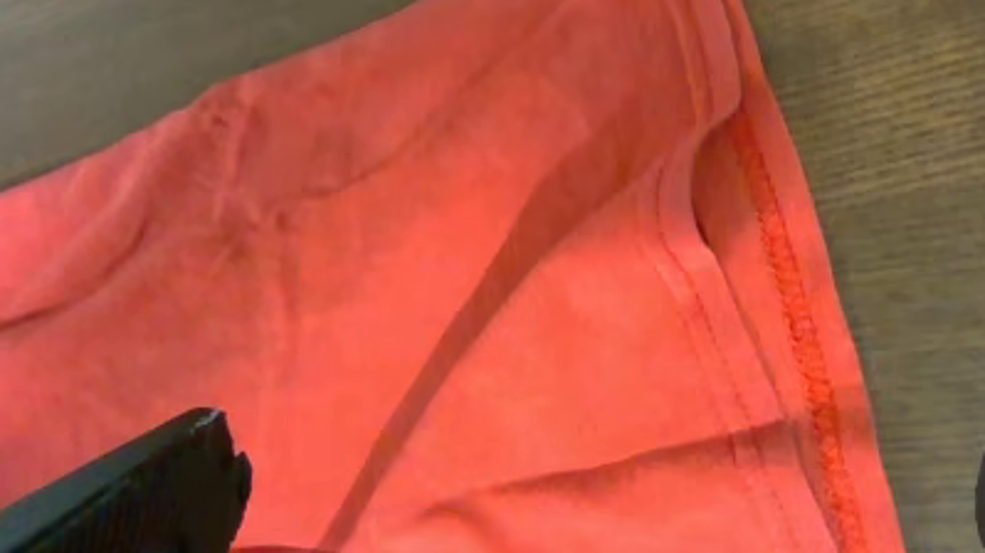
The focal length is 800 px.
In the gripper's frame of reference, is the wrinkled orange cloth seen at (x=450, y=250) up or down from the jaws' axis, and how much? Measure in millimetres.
down: 47
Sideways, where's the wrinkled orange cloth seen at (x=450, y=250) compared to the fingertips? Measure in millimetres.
left: 46
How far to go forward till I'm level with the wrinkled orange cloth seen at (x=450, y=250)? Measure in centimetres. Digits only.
12.5
